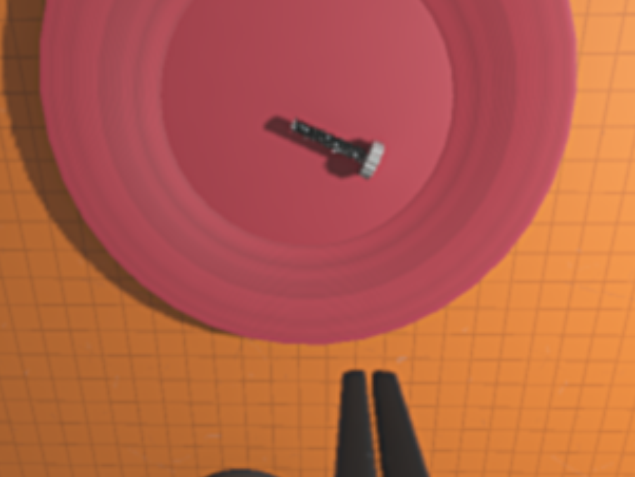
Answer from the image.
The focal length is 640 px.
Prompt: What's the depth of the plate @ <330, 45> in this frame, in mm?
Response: 310 millimeters

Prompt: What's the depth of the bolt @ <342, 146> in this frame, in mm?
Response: 313 millimeters

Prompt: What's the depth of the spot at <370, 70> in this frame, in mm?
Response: 313 millimeters

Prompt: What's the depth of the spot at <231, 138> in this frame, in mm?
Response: 325 millimeters

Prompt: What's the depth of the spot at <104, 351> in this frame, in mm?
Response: 375 millimeters

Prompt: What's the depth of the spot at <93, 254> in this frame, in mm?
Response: 353 millimeters

